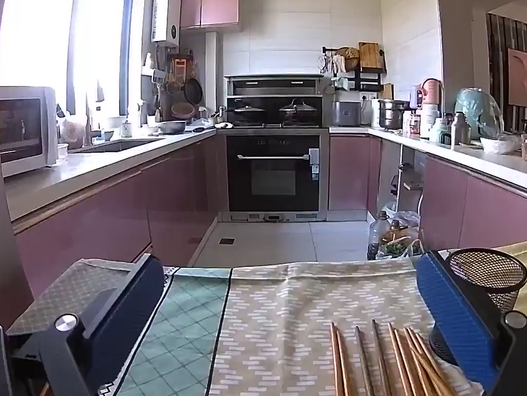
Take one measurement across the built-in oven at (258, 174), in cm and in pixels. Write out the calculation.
Real size ≈ 86.7 cm
Edges: (220, 174), (328, 174)
Size in the image = 328 - 220 = 108 px
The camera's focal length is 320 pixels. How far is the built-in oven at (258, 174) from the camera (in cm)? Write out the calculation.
Distance from the camera = focal length * real size / size in the image = 320 * 86.7 / 108 = 256.9 cm
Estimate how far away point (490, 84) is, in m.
3.005
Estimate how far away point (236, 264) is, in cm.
189.4
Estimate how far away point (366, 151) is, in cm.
250.9
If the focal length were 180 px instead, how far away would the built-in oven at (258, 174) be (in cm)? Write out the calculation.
Distance from the camera = focal length * real size / size in the image = 180 * 86.7 / 108 = 144.5 cm
